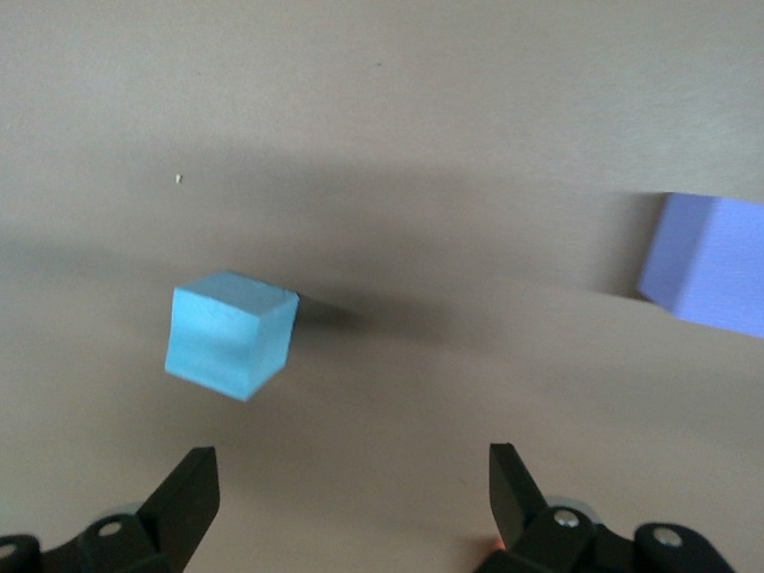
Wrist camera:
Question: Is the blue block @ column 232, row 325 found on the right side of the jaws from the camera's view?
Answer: No

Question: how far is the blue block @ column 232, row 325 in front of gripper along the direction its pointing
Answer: 4.2 inches

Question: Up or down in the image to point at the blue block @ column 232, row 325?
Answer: Up

